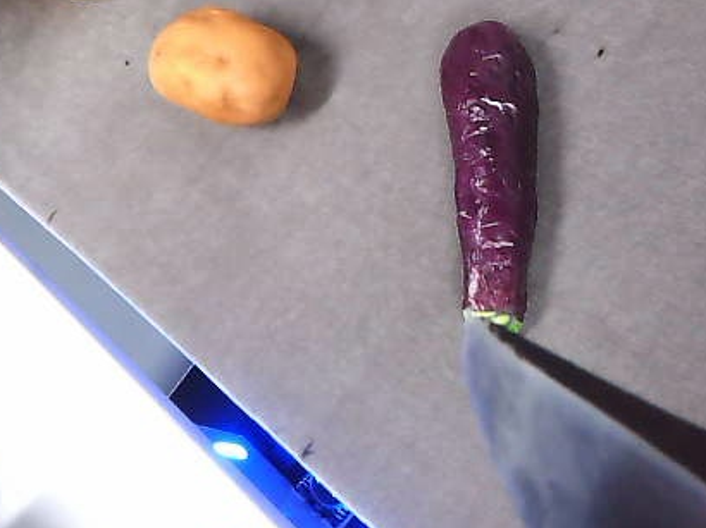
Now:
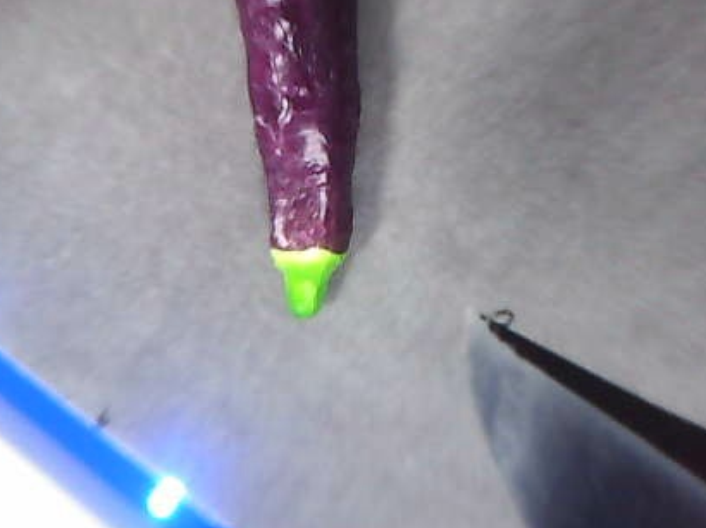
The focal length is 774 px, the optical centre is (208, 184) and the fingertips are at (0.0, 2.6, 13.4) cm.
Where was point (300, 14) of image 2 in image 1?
[499, 143]
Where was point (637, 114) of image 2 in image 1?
out of view
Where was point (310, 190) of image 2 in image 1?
[498, 266]
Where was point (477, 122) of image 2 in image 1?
[625, 240]
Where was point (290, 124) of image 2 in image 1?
[486, 216]
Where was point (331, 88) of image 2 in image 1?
[518, 194]
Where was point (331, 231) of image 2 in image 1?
[511, 301]
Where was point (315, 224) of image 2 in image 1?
[500, 293]
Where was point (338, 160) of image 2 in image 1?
[520, 249]
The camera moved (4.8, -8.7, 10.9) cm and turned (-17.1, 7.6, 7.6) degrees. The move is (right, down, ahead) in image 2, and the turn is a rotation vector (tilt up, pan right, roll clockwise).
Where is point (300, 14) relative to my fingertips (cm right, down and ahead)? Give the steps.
In image 1: (499, 143)
Lens distortion: small
Without the rotation = (499, 143) rotated by (17.1, -7.6, -7.6) degrees = (378, -126)
Disparity in y = -126 - 14 = -140 px
Pixels from centre = -126 - 184 = -310 px
Depth = (focal length × move down - pixels from centre × move ahead) / disparity = (774 × (-8.7) - (-310) × 10.9) / (-140) = (-6733.8 - (-3379)) / (-140) = -3354.8 / (-140) = 24.0 cm
Right of the camera = (x - centre x) × depth / focal length = (300 - 208) × 24.0 / 774 = 2.9 cm
Down from the camera = (y - centre y) × depth / focal length = (14 - 184) × 24.0 / 774 = -5.3 cm
From the fingertips = (right, down, depth) - fingertips = (2.9, -5.3, 24.0) - (0.0, 2.6, 13.4) = (2.9, -7.9, 10.6) cm
Would the fingertips close on that exact spot? no
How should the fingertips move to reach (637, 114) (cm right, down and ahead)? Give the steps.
In image 1: out of view, so can't triangulate
Estimated depth ≈ 25.0 cm
Right of the camera = (x - centre x) × depth / focal length = (637 - 208) × 25.0 / 774 = 13.9 cm
Down from the camera = (y - centre y) × depth / focal length = (114 - 184) × 25.0 / 774 = -2.3 cm
From the fingertips = (right, down, depth) - fingertips = (13.9, -2.3, 25.0) - (0.0, 2.6, 13.4) = (13.9, -4.9, 11.6) cm
Would the fingertips close on that exact spot? no
